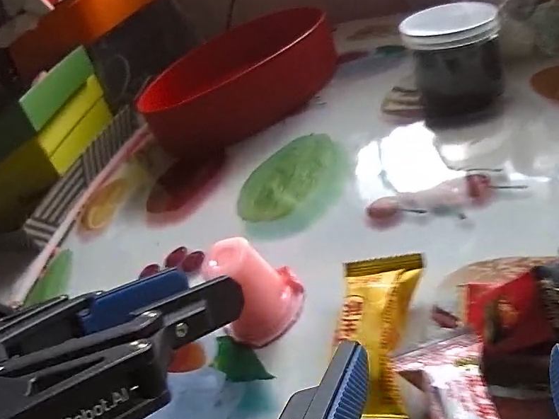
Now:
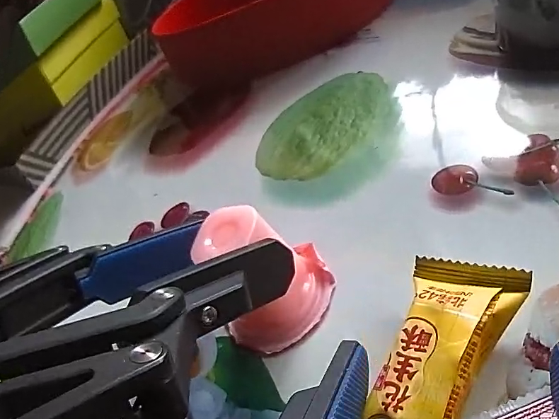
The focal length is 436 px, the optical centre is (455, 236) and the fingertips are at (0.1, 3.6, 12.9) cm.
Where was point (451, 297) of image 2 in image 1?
[376, 280]
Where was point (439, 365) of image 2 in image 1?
[370, 317]
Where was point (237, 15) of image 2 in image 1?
[208, 94]
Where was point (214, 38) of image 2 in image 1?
[192, 114]
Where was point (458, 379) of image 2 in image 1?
[381, 328]
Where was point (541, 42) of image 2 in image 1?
[451, 92]
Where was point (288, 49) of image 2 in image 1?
[252, 119]
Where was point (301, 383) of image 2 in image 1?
[294, 377]
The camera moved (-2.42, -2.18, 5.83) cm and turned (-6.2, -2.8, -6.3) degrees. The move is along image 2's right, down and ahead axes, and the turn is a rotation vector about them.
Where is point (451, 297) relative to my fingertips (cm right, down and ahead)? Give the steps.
Match in image 1: (376, 280)
Lens distortion: small
Corrected for the turn = (376, 280) rotated by (6.2, 2.8, 6.3) degrees = (396, 225)
Shift in y = 225 - 297 = -72 px
Pixels from centre = 225 - 236 = -11 px
Depth = (focal length * move down - pixels from centre * move ahead) / shift = (436 * (-2.18) - (-11) * 5.83) / (-72) = (-950.48 - (-64.13)) / (-72) = -886.35 / (-72) = 12.3 cm
Right of the camera = (x - centre x) * depth / focal length = (451 - 455) * 12.3 / 436 = -0.1 cm
Down from the camera = (y - centre y) * depth / focal length = (297 - 236) * 12.3 / 436 = 1.7 cm
From the fingertips = (right, down, depth) - fingertips = (-0.1, 1.7, 12.3) - (0.1, 3.6, 12.9) = (-0.2, -1.9, -0.6) cm
Between the fingers? no
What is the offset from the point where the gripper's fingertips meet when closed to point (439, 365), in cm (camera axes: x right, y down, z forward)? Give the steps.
Match in image 1: (370, 317)
Lens distortion: small
Corrected for the turn = (370, 317) rotated by (6.2, 2.8, 6.3) degrees = (387, 260)
Shift in y = 260 - 365 = -105 px
Pixels from centre = 260 - 236 = 24 px
Depth = (focal length * move down - pixels from centre * move ahead) / shift = (436 * (-2.18) - 24 * 5.83) / (-105) = (-950.48 - 139.92) / (-105) = -1090.4 / (-105) = 10.4 cm
Right of the camera = (x - centre x) * depth / focal length = (439 - 455) * 10.4 / 436 = -0.4 cm
Down from the camera = (y - centre y) * depth / focal length = (365 - 236) * 10.4 / 436 = 3.1 cm
From the fingertips = (right, down, depth) - fingertips = (-0.4, 3.1, 10.4) - (0.1, 3.6, 12.9) = (-0.5, -0.5, -2.5) cm
Between the fingers? maybe
